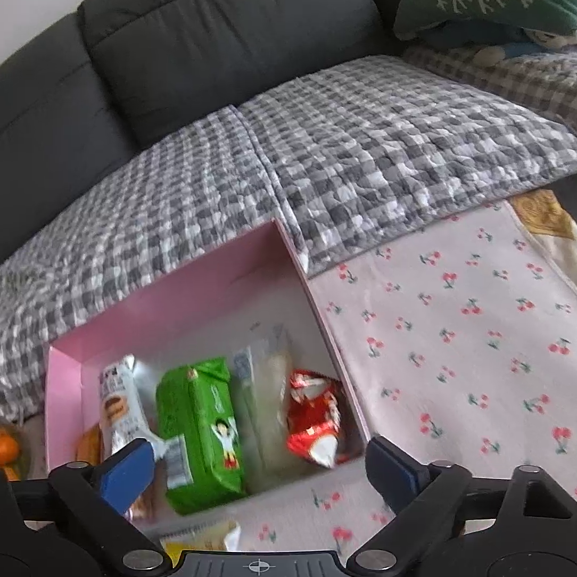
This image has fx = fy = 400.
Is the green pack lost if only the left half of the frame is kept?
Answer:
no
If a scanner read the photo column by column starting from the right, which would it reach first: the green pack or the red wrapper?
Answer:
the red wrapper
